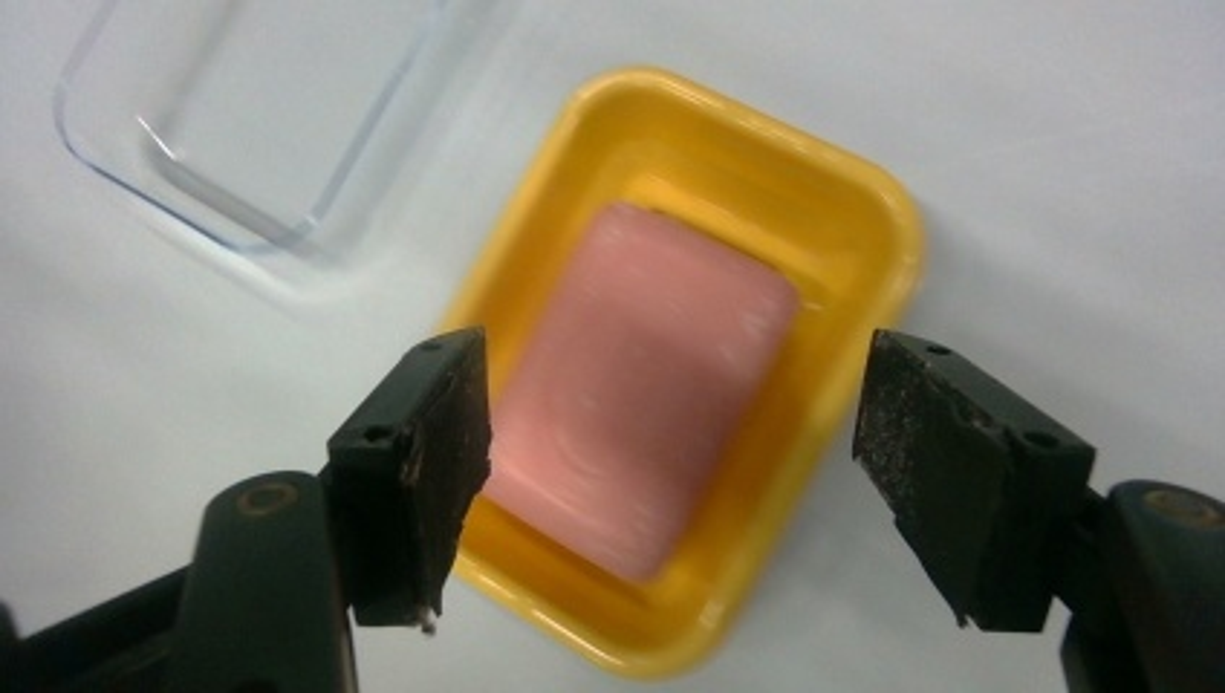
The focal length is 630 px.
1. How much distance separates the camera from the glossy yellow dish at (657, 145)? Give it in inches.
6.6 inches
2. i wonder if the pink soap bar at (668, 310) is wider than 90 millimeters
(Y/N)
N
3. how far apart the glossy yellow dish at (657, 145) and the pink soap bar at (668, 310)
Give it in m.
0.053 meters
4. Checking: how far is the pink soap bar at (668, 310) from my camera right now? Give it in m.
0.140 meters
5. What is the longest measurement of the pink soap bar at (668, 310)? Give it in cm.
7.6 centimeters
